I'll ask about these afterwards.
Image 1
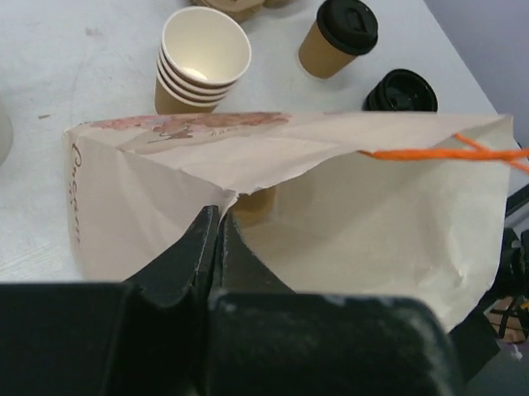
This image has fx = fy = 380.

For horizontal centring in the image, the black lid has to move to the left.
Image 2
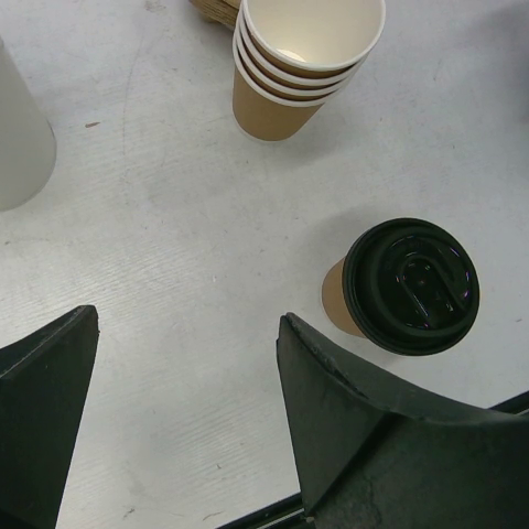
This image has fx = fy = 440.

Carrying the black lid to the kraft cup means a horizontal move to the left in the frame.
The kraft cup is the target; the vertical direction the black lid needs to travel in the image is up.
